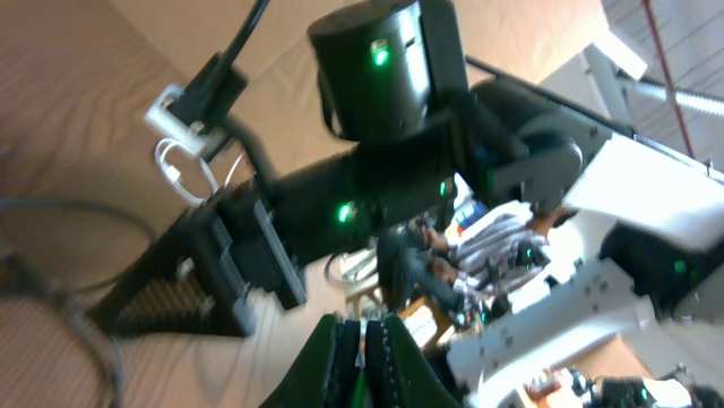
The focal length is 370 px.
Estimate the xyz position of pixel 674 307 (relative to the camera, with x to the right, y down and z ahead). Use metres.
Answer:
(0.267, 0.089, 0.313)

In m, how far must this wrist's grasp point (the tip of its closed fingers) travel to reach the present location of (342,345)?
0.013

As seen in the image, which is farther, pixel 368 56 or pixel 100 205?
pixel 100 205

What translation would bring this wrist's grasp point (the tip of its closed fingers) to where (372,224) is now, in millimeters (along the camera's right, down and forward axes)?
(5, -22, 109)

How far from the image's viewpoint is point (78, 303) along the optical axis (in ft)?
0.934

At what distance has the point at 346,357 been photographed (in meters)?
0.082

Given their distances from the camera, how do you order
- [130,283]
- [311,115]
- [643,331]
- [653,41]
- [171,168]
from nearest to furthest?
1. [130,283]
2. [643,331]
3. [171,168]
4. [311,115]
5. [653,41]

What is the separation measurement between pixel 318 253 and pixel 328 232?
0.043ft

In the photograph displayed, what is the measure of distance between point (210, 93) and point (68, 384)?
223 millimetres

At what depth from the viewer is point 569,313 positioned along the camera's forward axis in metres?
0.359

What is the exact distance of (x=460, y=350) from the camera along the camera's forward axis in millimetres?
393

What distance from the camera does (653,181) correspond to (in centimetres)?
24.0

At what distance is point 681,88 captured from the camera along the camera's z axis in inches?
119.38

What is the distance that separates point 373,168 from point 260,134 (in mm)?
644

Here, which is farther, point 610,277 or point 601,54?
point 601,54

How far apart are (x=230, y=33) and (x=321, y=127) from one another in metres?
0.250

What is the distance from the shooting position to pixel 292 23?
2.301 feet

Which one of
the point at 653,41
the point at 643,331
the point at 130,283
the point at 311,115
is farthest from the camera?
the point at 653,41

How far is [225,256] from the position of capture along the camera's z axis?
0.562 ft

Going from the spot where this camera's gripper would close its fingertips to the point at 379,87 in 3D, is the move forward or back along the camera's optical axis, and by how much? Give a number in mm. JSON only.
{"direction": "forward", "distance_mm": 70}

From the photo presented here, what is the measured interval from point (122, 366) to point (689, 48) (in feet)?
13.087

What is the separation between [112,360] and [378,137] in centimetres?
27.0

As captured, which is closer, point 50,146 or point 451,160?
point 451,160

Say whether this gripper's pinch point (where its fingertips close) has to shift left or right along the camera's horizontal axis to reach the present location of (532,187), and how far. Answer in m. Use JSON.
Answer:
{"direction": "right", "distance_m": 0.090}

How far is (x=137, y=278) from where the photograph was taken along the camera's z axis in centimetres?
17.6

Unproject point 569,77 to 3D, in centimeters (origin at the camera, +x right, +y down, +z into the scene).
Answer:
(173.2, -107.2, 308.7)

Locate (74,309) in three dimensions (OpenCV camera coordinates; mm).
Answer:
(-223, 81, 279)
